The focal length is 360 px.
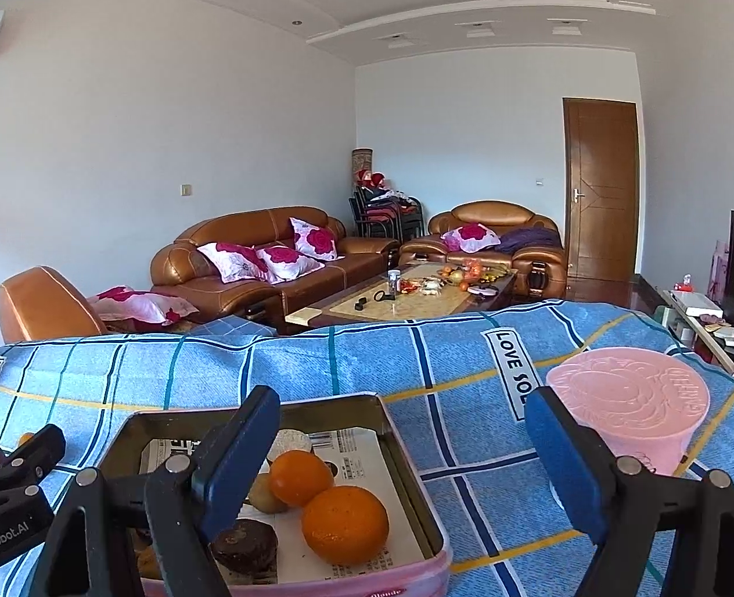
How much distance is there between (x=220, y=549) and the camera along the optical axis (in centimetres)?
14.0

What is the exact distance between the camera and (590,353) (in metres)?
0.203

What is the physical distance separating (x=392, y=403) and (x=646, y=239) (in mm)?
4198

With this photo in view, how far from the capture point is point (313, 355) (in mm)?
308

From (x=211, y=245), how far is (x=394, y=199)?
2.215 meters

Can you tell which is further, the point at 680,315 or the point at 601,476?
the point at 680,315

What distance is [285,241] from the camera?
2.956 meters

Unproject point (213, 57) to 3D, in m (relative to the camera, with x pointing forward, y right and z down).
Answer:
(2.336, -1.366, -2.024)

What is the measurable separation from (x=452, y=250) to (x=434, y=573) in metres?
3.237

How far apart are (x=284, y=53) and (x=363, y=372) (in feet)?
12.664

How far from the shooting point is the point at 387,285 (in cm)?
189.1

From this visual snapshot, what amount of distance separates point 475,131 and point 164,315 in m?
3.750

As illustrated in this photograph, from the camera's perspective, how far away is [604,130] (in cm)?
300.3

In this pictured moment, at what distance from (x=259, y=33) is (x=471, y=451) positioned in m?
3.807

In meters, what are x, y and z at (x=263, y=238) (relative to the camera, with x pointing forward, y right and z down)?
(2.772, -0.842, -0.481)

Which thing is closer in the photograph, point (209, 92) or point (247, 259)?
point (247, 259)

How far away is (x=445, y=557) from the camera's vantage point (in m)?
0.117

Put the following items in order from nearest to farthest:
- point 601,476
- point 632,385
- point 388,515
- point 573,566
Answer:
point 601,476 < point 573,566 < point 632,385 < point 388,515

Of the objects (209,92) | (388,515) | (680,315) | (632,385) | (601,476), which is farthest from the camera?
(209,92)

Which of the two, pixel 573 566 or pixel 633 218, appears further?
pixel 633 218

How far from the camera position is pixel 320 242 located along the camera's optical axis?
305.8 centimetres

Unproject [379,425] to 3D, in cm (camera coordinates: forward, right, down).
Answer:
(25.8, 0.8, 9.6)

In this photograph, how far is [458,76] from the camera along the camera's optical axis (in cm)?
357.1
